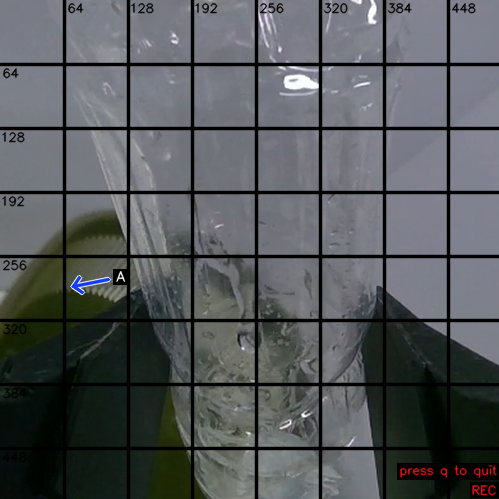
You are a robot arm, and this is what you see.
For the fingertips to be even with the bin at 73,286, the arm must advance 15 cm.
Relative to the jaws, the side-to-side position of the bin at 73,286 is 18 cm to the left.
